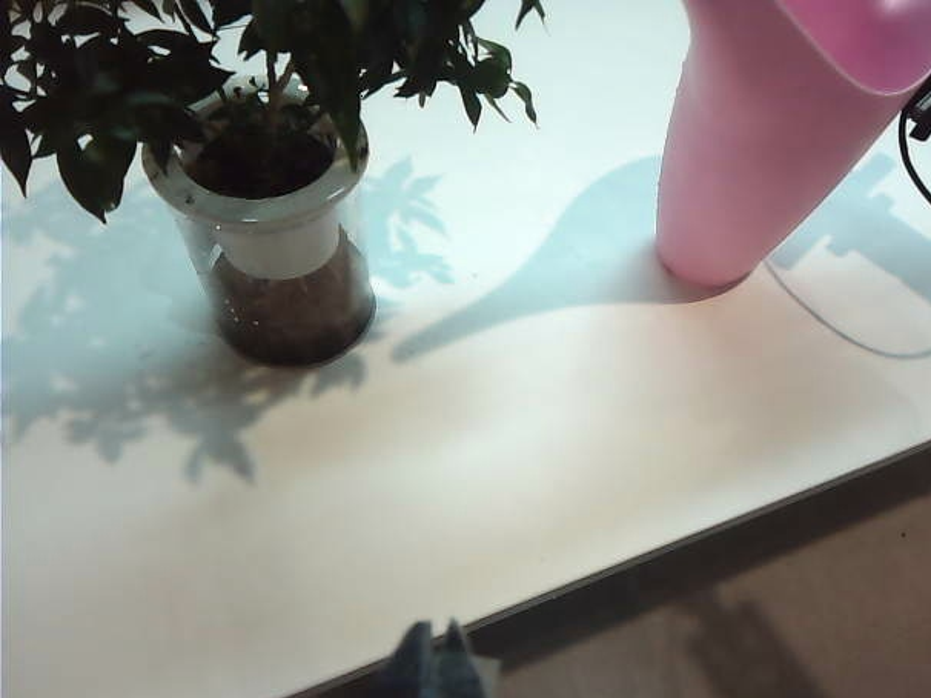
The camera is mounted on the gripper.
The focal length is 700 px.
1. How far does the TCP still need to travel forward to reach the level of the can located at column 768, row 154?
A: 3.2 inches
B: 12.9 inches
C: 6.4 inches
B: 12.9 inches
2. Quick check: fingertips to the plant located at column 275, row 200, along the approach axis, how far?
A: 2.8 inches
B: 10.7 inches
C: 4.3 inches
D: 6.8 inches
B: 10.7 inches
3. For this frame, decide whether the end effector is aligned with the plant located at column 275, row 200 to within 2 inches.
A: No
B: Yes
A: No
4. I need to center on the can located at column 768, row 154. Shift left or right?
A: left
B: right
B: right
